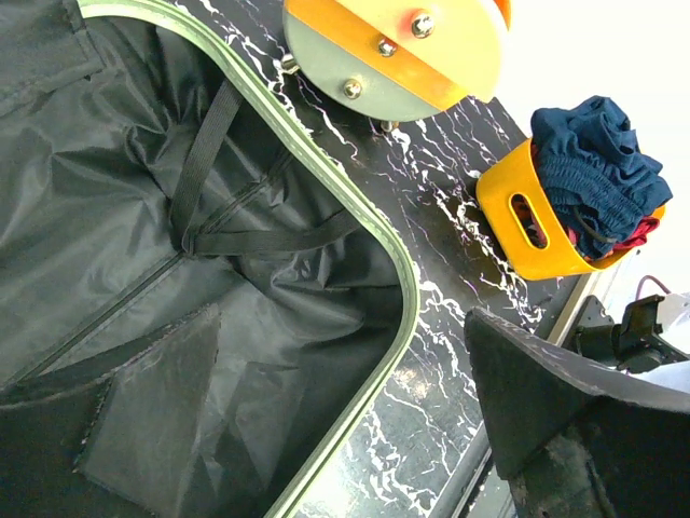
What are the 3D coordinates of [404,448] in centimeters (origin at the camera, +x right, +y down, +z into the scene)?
(6.6, 21.1, 47.6)

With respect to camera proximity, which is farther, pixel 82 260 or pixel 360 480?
pixel 360 480

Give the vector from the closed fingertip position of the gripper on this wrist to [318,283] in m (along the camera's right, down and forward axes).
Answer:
(-0.028, 0.003, 0.304)

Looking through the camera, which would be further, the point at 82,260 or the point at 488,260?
the point at 488,260

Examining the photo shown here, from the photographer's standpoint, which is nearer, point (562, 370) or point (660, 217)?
point (562, 370)

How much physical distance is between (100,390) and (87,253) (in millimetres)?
341

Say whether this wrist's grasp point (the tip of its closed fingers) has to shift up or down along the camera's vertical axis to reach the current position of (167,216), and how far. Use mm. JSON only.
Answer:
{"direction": "up", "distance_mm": 64}

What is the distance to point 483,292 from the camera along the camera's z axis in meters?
0.600

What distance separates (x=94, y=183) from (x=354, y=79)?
1.004 ft

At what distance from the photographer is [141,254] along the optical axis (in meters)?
0.391

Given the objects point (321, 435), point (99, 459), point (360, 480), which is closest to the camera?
point (99, 459)

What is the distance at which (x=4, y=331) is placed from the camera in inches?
12.80

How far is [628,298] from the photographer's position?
0.769 meters

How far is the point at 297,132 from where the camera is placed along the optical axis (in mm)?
379

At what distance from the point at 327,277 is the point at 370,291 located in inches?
2.01

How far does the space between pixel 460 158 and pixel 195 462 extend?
54.5cm

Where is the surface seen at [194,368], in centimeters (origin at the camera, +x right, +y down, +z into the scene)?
(-4.5, 3.1, 12.4)

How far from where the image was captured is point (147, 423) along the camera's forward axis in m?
0.096

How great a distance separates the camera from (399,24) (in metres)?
0.368

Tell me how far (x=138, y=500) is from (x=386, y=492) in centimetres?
41.9

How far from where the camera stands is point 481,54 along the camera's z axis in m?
0.383

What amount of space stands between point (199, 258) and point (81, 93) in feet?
0.581

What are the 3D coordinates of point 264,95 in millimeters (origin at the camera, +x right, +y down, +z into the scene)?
(-73, -150, 375)

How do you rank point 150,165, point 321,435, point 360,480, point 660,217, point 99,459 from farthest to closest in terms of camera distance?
point 660,217, point 360,480, point 150,165, point 321,435, point 99,459

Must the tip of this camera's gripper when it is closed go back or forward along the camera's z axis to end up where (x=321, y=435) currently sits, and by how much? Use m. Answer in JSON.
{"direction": "forward", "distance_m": 0.191}

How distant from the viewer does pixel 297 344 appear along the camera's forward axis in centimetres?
42.1

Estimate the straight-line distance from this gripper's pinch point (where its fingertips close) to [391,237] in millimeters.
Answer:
258
